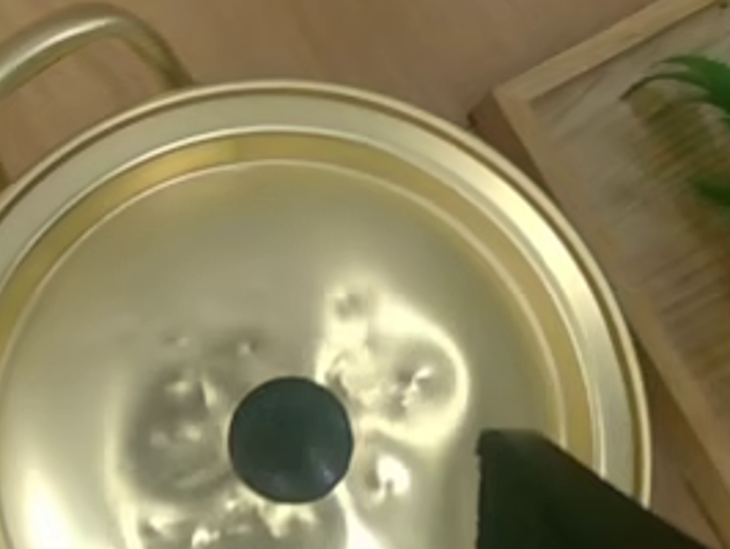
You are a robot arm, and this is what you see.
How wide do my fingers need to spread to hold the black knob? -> The true width of the black knob is 1.0 inches.
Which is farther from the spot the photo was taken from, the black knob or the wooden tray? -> Of the black knob and the wooden tray, the more distant from the viewpoint is the wooden tray.
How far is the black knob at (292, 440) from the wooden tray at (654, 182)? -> The real-world distance between the black knob and the wooden tray is approximately 6.6 inches.
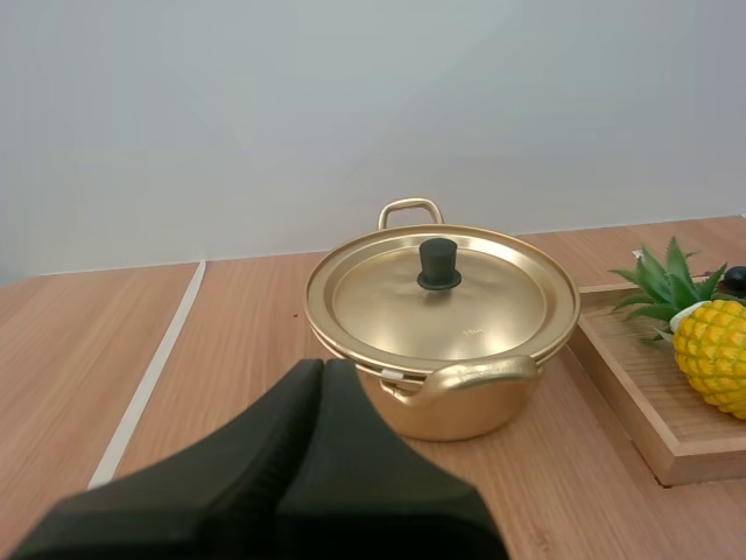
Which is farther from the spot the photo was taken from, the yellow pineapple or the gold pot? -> Of the yellow pineapple and the gold pot, the more distant from the viewpoint is the yellow pineapple.
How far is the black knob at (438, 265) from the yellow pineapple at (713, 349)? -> The real-world distance between the black knob and the yellow pineapple is approximately 6.4 inches.
